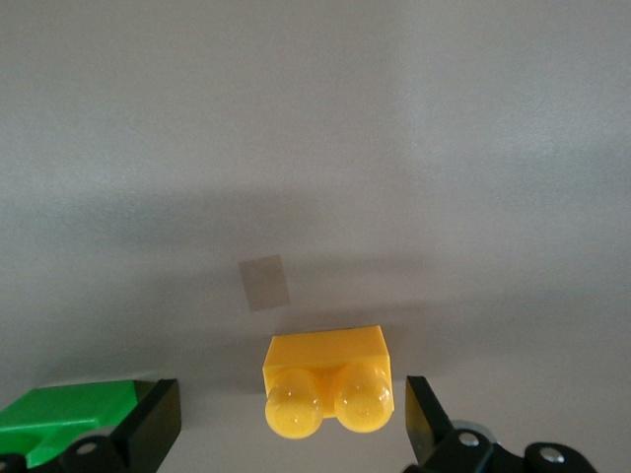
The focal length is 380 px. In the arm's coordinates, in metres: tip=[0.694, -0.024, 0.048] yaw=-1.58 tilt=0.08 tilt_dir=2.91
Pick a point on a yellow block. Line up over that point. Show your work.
Yellow block: pixel (331, 373)
Spot straight below the gripper: (299, 349)
Gap right in the image ≈ 0.016 m
Gap up in the image ≈ -0.009 m
Image right, in the arm's axes = (cos(yaw), sin(yaw)) = (cos(-1.58), sin(-1.58)) = (-0.009, -1.000)
Image up, in the arm's axes = (-sin(yaw), cos(yaw)) = (1.000, -0.009)
Move = gap right · image right + gap up · image up = 0.016 · (-0.009, -1.000) + (-0.009) · (1.000, -0.009) = (-0.009, -0.016) m
New position = tip + move = (0.694, -0.024) + (-0.009, -0.016) = (0.685, -0.040) m
Length of the move = √((-0.009)² + (-0.016)²) = 0.018 m
Lined up to begin with (within 0.02 m)? 0.018 < 0.02, so yes
